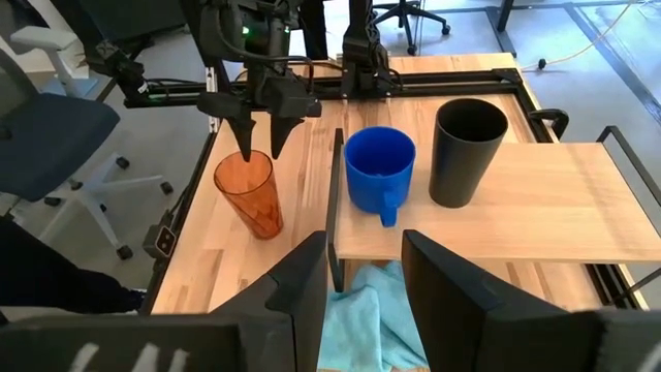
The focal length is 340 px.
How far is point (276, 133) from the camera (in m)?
0.477
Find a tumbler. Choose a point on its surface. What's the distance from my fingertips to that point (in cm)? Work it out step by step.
Where the fingertips would meet: pixel (369, 244), depth ≈ 10.9 cm
Tumbler: pixel (251, 193), depth ≈ 49.7 cm
Forward = object depth − fingertip depth = 49.7 − 10.9 = 38.8 cm
Right of the fingertips ≈ -13.7 cm
Down from the fingertips ≈ -0.8 cm
Straight-line distance = √(forward² + right² + down²) = √(38.8² + (-13.7)² + (-0.8)²) = 41.2 cm
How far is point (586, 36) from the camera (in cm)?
244.4
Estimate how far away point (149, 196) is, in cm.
178.4
